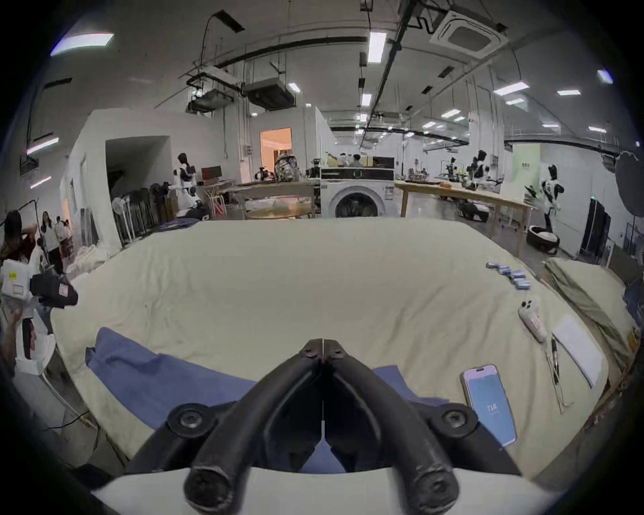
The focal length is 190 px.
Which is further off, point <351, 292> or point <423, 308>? point <351, 292>
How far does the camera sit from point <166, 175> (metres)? 3.62
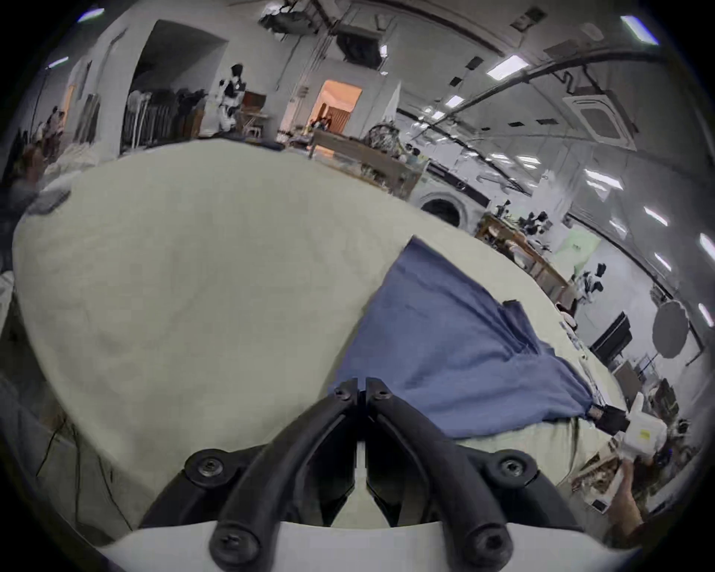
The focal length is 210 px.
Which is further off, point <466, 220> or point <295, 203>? point <466, 220>
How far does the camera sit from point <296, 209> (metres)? 0.38
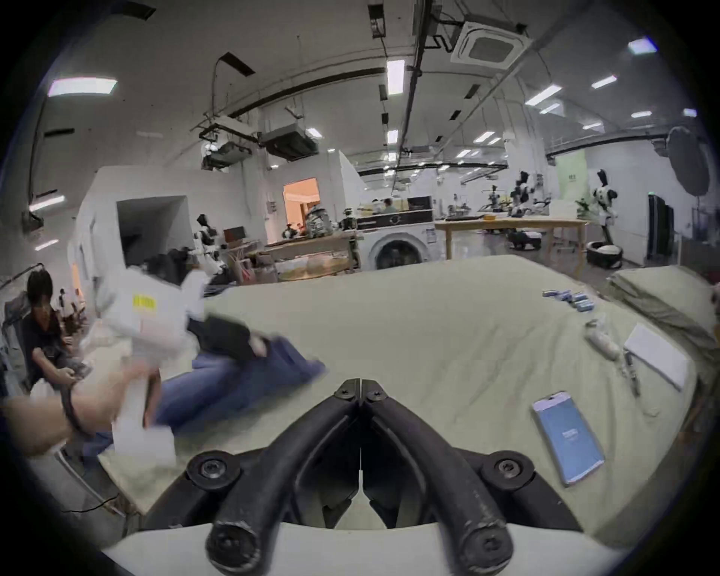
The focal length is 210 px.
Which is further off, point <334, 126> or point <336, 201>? point <334, 126>
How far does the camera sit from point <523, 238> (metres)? 3.16
